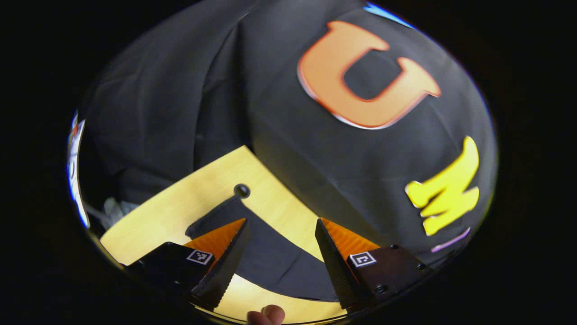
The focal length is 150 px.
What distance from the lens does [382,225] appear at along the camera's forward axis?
379 millimetres

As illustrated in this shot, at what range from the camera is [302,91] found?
0.325 metres

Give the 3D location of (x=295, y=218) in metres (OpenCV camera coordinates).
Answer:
(0.028, 0.216, 0.492)

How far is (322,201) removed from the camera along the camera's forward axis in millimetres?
493

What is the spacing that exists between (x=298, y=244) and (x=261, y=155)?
388mm

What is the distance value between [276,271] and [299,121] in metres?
0.501

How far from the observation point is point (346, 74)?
0.255 metres

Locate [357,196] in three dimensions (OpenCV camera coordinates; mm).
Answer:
(216, 106, 399)

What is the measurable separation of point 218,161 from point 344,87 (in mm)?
452

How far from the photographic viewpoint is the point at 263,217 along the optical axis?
42.9cm

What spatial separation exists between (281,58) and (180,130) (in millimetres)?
540

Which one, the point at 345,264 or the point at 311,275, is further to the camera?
the point at 311,275

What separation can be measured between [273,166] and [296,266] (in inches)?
16.15

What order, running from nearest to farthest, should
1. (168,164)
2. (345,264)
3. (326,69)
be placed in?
1. (345,264)
2. (326,69)
3. (168,164)

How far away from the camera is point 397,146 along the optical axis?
279mm

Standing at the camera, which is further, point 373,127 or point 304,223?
point 304,223

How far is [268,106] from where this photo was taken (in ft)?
1.260

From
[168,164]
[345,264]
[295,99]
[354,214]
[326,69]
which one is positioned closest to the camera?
[345,264]

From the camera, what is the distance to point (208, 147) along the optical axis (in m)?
0.657

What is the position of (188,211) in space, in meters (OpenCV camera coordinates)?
(-0.271, 0.142, 0.309)

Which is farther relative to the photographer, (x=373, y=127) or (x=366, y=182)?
(x=366, y=182)

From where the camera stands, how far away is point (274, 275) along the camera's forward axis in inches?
12.20

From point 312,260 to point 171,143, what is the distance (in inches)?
32.71
